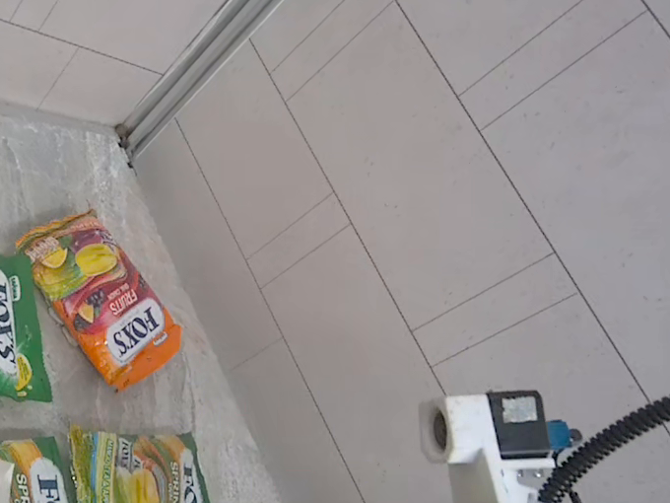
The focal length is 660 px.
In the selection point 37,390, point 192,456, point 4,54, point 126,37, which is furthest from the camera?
point 126,37

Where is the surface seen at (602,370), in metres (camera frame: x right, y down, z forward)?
(0.199, 0.096, 0.652)

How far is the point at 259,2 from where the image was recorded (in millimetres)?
767

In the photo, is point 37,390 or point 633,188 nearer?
point 37,390

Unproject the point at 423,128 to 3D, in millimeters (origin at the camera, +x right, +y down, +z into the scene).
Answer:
(67, -100, 707)

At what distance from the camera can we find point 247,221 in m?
0.77

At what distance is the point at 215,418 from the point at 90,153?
0.31 metres

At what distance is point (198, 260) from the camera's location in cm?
79.6

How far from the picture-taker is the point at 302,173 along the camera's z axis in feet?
2.46

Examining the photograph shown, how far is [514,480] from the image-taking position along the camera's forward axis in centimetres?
36.3

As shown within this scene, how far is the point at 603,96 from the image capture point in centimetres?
65.6

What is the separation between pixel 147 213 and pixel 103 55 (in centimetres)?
16.6

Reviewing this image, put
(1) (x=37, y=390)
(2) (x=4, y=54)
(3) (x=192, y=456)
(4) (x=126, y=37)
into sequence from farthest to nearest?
(4) (x=126, y=37)
(2) (x=4, y=54)
(3) (x=192, y=456)
(1) (x=37, y=390)

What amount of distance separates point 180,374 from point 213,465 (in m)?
0.09

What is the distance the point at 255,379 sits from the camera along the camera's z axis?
768mm

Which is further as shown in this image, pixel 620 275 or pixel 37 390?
pixel 620 275

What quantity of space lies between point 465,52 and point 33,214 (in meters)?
0.40

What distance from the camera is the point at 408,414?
706 mm

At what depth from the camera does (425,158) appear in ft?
2.31

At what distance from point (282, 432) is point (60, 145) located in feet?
1.26

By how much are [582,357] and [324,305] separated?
22.0 cm

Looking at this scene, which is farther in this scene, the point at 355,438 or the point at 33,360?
the point at 355,438

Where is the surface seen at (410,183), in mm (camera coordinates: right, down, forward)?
(59, -55, 709)
